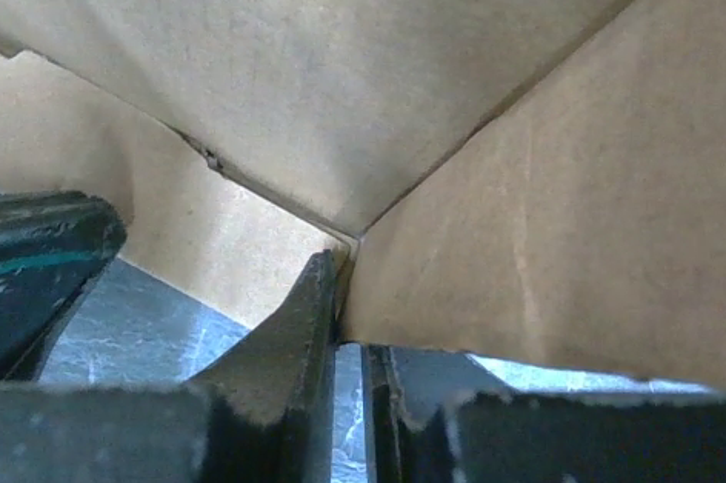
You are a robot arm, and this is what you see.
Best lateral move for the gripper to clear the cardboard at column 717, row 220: left.
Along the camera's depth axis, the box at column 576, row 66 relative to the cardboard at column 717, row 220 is farther.
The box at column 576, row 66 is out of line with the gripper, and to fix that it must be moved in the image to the left.
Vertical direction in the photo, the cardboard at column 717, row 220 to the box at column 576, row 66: up.
